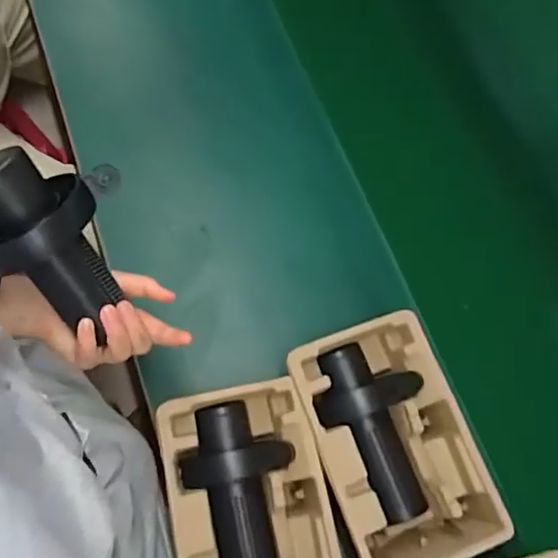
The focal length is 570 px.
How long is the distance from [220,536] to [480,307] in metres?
0.510

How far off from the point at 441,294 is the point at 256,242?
290mm

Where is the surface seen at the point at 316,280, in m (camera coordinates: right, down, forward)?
(0.057, 0.000, 0.905)

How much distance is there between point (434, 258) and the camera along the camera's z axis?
873mm

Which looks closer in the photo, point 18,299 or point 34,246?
point 34,246

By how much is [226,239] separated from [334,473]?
438 mm

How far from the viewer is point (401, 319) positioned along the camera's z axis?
0.618 metres

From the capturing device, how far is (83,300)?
451 mm

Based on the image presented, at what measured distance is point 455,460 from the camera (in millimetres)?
603

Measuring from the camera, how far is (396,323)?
618mm

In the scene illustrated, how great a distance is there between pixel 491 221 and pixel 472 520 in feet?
1.320

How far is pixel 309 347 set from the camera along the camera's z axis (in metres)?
0.601

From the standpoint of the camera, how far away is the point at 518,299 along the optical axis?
0.860 metres

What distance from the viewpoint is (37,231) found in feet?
1.309

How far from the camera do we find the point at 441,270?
87.5cm

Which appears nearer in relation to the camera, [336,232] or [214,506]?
[214,506]

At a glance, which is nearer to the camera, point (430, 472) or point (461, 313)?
point (430, 472)

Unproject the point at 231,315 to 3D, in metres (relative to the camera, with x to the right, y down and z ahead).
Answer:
(-0.077, 0.056, 0.916)

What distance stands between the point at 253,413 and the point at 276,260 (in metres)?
0.329

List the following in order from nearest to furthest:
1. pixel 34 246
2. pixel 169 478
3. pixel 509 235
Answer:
pixel 34 246 < pixel 169 478 < pixel 509 235

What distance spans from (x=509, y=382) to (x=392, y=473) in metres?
0.355

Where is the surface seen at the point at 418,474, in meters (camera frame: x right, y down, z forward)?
(0.138, 0.193, 0.611)

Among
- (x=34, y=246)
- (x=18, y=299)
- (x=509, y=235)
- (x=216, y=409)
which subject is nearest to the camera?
(x=34, y=246)
